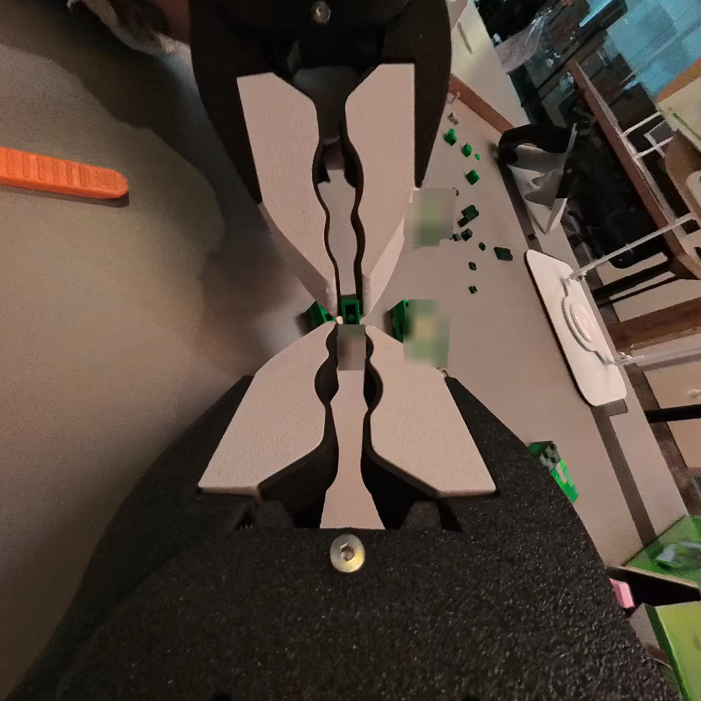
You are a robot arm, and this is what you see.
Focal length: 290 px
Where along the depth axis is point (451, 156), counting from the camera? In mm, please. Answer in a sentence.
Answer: From the viewpoint of this photo, point (451, 156) is 391 mm away.
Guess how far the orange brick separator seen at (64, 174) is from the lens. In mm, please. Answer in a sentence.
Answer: The distance between the lens and the orange brick separator seen at (64, 174) is 133 mm.
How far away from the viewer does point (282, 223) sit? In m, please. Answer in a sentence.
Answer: Point (282, 223) appears at a camera distance of 0.117 m.
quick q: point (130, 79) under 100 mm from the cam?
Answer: No.
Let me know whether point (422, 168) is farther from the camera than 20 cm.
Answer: No.
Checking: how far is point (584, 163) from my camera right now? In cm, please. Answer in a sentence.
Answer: The estimated depth of point (584, 163) from the camera is 154.5 cm.
